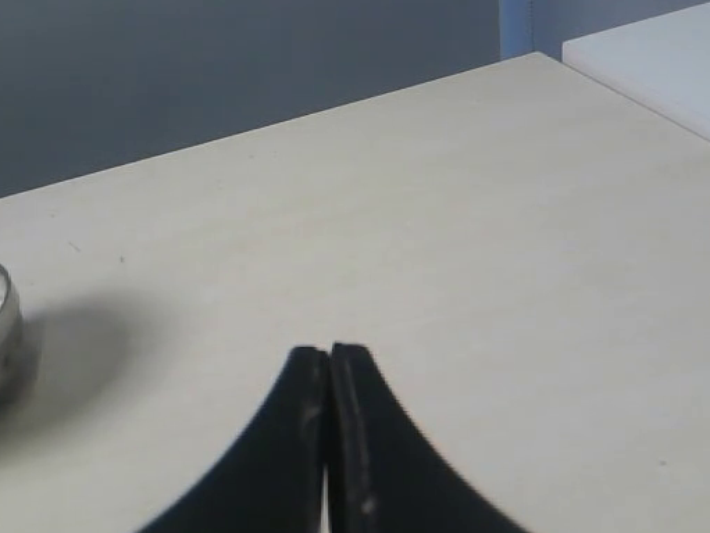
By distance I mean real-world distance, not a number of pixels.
* **dist point (692, 282) to point (631, 50):** 12.6 inches
* **distance from camera to point (692, 282):** 15.5 inches
* **point (699, 210) or point (631, 75) nearer camera:** point (699, 210)
* **greater camera distance (point (216, 113), point (631, 50)):** point (216, 113)
* **distance camera to point (34, 211):** 23.7 inches
* **measured depth of point (441, 117):** 24.0 inches
